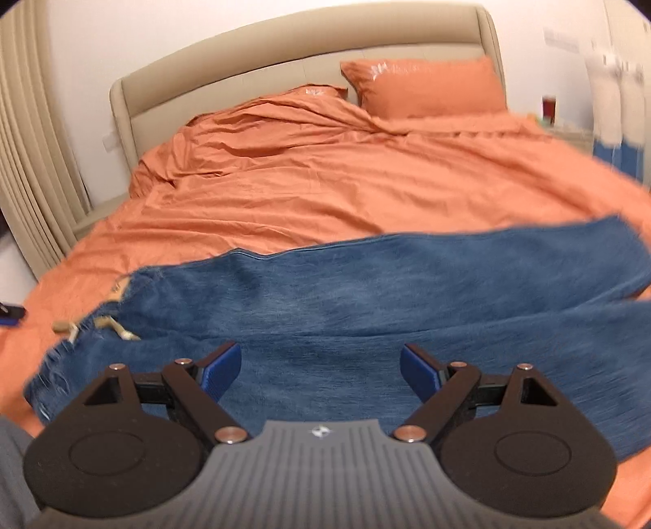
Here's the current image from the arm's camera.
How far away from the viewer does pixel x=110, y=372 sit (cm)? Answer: 7.5
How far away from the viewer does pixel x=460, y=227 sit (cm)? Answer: 43.6
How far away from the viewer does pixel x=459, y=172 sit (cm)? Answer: 57.9
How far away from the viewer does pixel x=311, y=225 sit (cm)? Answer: 51.4
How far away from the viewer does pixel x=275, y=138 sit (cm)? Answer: 91.6
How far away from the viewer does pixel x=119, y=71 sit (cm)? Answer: 105.0
